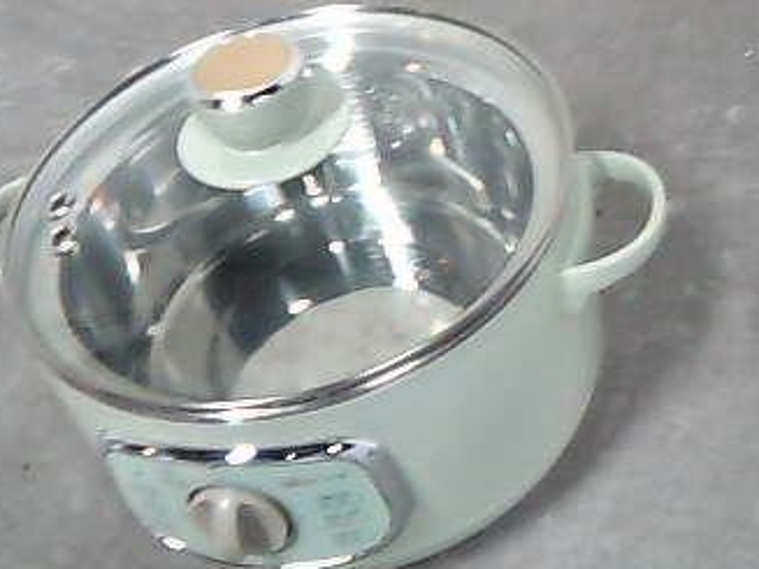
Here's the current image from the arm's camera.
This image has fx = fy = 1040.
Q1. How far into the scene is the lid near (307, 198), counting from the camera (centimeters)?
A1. The lid near (307, 198) is at a depth of 53.1 cm.

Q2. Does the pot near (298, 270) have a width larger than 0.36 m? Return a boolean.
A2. False

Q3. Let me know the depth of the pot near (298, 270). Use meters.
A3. The pot near (298, 270) sits 0.552 m from the camera.

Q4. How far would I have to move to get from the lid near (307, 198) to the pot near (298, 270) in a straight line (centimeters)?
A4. The distance from the lid near (307, 198) to the pot near (298, 270) is 4.0 cm.

